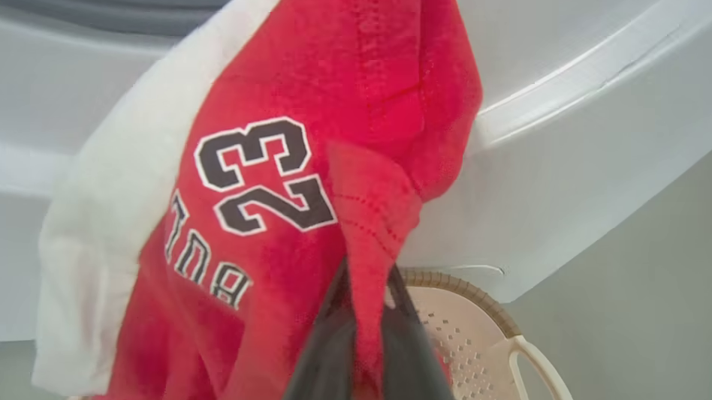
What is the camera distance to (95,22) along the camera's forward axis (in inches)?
6.77

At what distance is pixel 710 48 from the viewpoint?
0.160m

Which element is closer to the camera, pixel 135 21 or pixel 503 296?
pixel 135 21

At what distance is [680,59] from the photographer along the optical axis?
16.7 cm

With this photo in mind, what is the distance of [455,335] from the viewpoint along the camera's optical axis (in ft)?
1.110

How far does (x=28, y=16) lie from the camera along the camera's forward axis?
16.3cm

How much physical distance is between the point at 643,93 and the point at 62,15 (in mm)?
279

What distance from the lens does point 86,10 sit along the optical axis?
0.553ft

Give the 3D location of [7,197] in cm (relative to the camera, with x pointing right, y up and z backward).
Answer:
(-25.6, 0.2, -26.5)

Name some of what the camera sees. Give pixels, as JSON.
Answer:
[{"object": "basket", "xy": [487, 338]}, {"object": "jersey", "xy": [306, 187]}]

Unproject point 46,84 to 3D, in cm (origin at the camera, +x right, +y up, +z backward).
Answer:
(-15.2, 5.7, -18.2)

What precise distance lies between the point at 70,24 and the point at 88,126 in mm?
52

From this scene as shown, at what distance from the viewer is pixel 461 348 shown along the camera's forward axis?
33.7 centimetres

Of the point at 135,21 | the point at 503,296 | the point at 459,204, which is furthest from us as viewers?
the point at 503,296

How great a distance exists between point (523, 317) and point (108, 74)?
1.583 feet

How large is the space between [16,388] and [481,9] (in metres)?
0.466

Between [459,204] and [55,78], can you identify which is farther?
[459,204]

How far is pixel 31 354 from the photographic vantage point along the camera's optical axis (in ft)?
1.070
